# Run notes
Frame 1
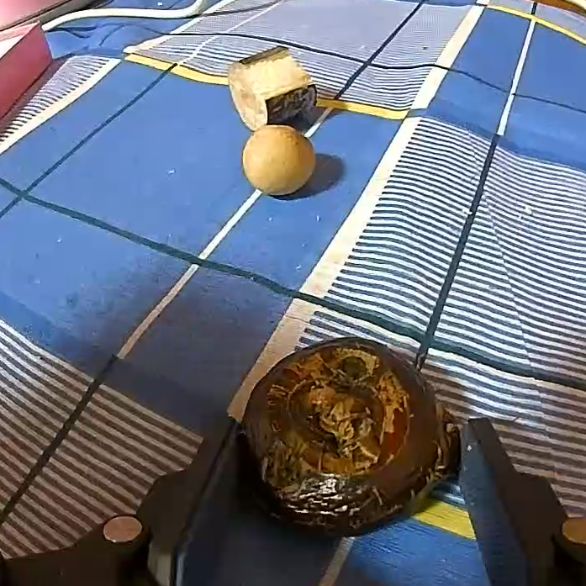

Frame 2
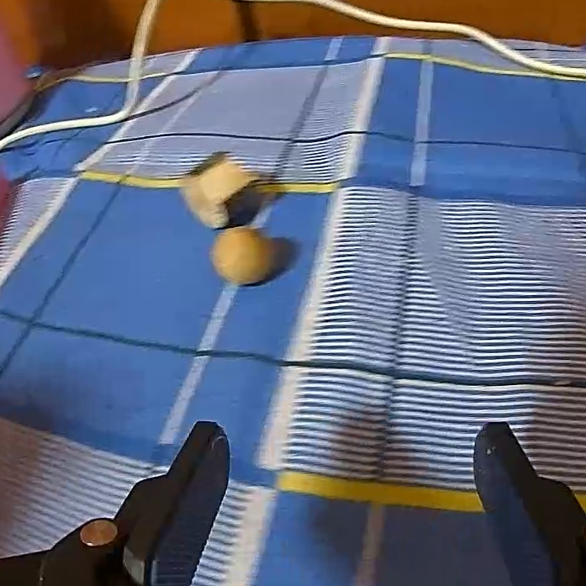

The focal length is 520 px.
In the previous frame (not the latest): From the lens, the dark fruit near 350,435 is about 9.9 cm away.
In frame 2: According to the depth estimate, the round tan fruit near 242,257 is 21.3 cm from the camera.
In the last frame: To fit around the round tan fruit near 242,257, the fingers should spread 2.8 cm.
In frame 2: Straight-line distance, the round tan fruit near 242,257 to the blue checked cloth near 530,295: 12.2 cm.
